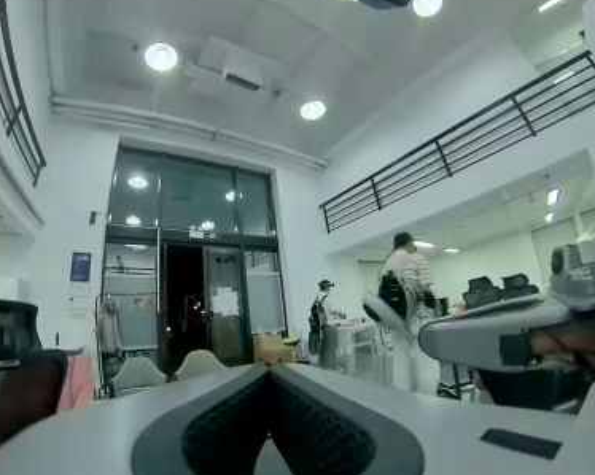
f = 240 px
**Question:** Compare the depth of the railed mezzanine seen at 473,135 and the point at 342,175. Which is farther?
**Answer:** point at 342,175

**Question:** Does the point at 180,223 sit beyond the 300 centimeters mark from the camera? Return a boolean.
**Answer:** True

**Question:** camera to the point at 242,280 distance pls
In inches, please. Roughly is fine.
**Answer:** 189

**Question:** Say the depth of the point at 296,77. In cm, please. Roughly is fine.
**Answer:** 492

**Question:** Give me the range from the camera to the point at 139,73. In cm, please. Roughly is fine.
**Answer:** 374

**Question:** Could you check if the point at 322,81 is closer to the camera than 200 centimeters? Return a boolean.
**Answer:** False

